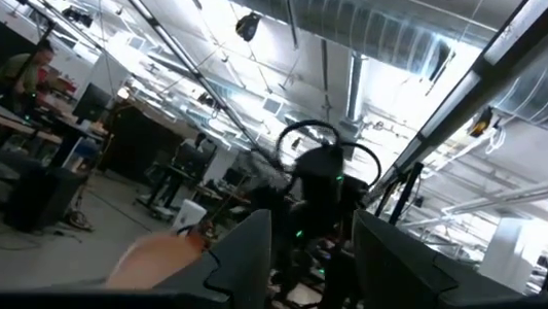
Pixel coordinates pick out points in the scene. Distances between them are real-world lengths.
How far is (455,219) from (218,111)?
4.159m

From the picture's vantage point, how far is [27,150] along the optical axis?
145.68 inches

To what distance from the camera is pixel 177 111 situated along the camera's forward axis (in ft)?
19.087

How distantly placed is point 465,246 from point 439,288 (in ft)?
18.139

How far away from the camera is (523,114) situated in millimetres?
2308

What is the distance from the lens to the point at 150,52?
570.2 cm

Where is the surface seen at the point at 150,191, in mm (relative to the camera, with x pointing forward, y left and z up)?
(5665, 2080, -621)

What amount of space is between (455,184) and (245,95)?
11.981 feet

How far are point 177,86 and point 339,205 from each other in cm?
574.7

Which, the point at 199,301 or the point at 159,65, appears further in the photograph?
the point at 159,65

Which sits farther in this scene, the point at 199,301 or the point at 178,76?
the point at 178,76

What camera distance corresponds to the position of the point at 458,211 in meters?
4.768

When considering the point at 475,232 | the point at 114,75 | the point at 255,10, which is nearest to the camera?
the point at 255,10

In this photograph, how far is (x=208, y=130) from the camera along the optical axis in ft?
19.037

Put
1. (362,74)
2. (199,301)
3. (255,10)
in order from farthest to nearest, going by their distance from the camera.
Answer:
1. (362,74)
2. (255,10)
3. (199,301)

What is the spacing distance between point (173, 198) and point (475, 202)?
4.711 m

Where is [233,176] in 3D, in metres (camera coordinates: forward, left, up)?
(5.656, 0.673, -0.378)

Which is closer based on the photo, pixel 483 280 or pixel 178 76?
pixel 483 280

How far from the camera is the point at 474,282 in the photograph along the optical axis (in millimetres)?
59

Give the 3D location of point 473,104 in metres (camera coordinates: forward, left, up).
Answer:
(1.945, -1.192, 0.298)

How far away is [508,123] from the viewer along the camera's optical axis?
3.134 m

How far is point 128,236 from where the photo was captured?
4.399 metres

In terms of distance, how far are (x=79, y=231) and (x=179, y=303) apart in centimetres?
438.2
